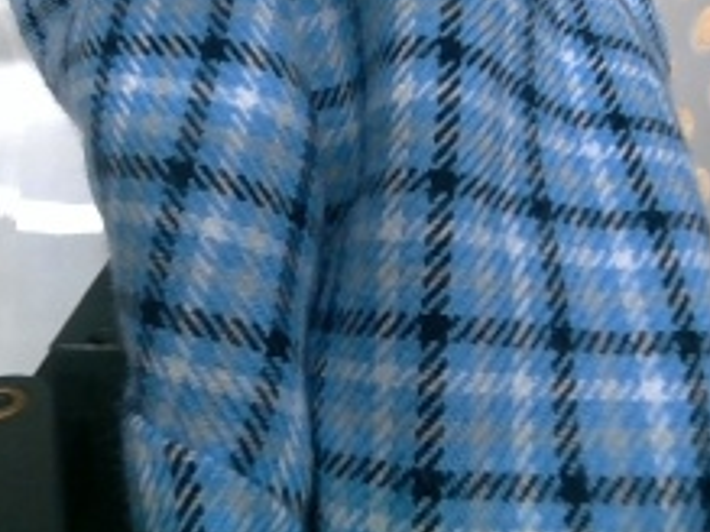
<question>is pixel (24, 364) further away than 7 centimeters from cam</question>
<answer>Yes.</answer>
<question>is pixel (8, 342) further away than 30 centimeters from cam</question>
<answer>No.</answer>
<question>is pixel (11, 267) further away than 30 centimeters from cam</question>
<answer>No.</answer>
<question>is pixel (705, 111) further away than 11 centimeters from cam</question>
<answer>Yes.</answer>
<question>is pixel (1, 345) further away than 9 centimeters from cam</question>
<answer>Yes.</answer>
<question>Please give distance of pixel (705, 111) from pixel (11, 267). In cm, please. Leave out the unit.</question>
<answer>14.6</answer>
